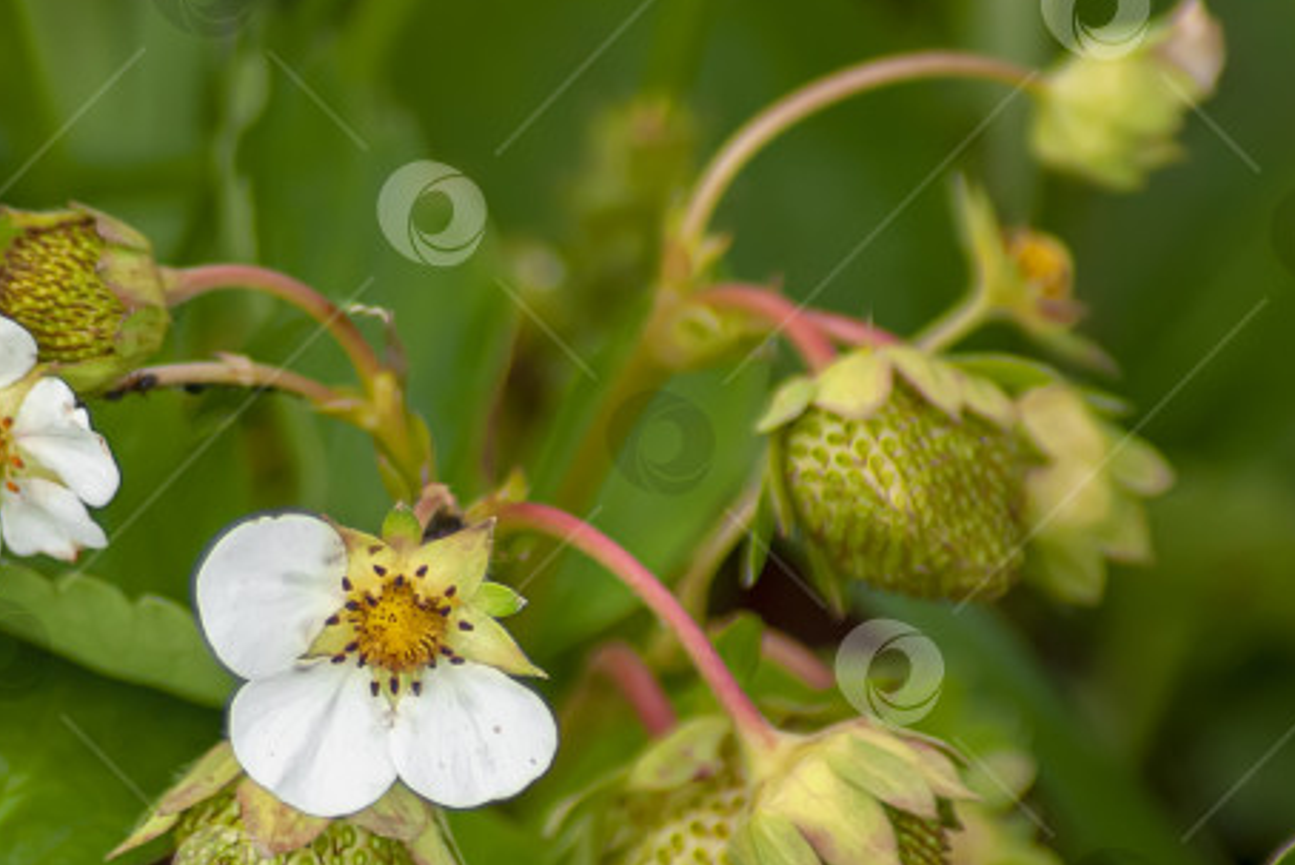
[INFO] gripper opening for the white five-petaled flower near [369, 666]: 1.7cm
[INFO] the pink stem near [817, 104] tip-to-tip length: 1.8cm
